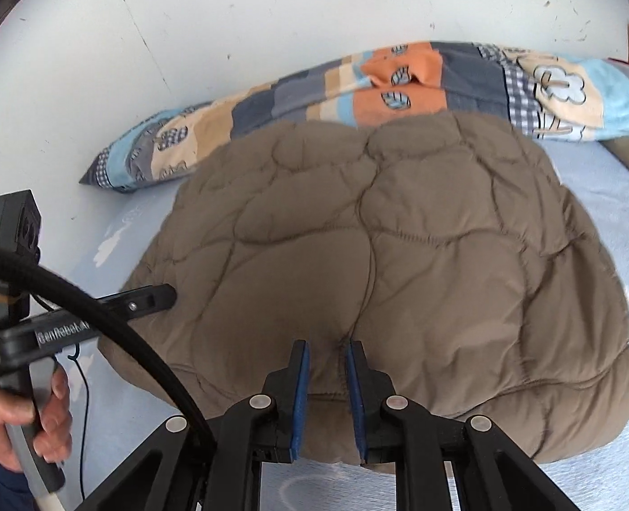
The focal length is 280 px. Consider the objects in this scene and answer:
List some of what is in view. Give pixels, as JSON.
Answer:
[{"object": "black cable", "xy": [107, 322]}]

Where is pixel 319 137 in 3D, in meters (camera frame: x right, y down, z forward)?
(0.004, -0.111, 0.243)

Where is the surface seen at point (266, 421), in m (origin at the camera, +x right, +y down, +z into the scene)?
(-0.014, 0.047, 0.068)

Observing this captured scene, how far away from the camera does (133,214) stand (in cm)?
65.9

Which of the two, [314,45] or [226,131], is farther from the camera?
[314,45]

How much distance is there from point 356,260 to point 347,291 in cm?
1.8

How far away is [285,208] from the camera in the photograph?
189 mm

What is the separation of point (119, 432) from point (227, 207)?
285 mm

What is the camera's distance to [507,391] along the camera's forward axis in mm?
94

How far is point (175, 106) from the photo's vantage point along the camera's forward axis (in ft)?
3.243

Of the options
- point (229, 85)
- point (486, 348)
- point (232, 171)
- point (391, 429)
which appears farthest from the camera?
point (229, 85)

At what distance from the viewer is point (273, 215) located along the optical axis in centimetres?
18.9

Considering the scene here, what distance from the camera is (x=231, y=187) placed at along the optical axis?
0.803ft

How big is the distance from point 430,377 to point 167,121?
0.852 m

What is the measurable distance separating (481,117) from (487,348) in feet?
0.710

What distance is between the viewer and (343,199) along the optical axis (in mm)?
178

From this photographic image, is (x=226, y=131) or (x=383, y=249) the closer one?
(x=383, y=249)

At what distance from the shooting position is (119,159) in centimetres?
63.7
